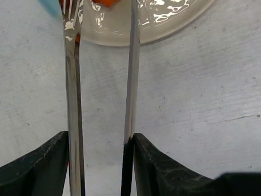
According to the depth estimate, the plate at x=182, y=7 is 20.3 cm from the camera.
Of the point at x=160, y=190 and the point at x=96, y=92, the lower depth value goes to the point at x=160, y=190.
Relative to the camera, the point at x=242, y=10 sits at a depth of 20.1 cm.
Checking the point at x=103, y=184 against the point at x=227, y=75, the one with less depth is the point at x=227, y=75.
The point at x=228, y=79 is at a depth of 21.4 cm.
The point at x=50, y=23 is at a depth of 23.6 cm.
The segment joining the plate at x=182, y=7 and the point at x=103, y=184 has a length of 20.7 cm.
